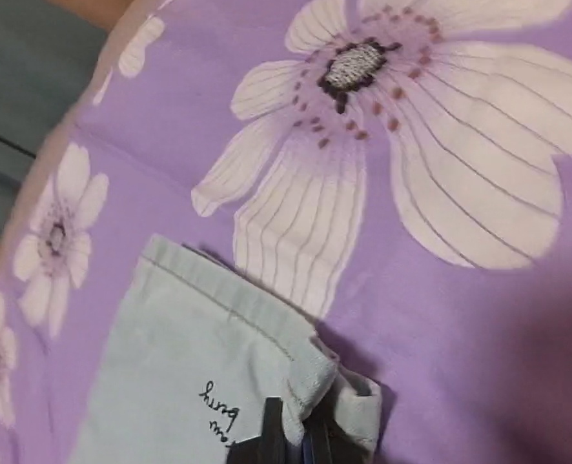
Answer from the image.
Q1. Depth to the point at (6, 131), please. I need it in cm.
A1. ~102.8 centimetres

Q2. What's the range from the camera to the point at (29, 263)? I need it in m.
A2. ~0.471 metres

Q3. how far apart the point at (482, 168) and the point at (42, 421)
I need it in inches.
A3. ~17.5 inches

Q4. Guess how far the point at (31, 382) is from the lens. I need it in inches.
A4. ~15.5 inches

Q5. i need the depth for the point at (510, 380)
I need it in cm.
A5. ~7.9 centimetres

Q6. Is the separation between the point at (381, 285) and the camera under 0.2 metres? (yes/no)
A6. Yes

